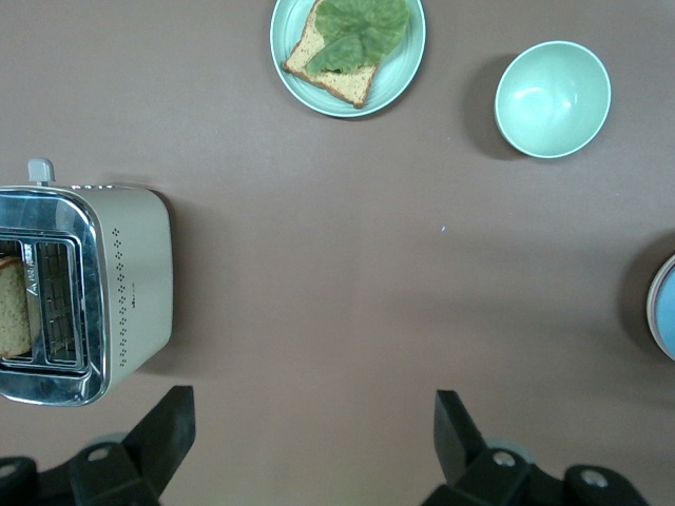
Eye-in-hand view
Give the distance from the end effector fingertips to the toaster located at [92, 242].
about 0.372 metres
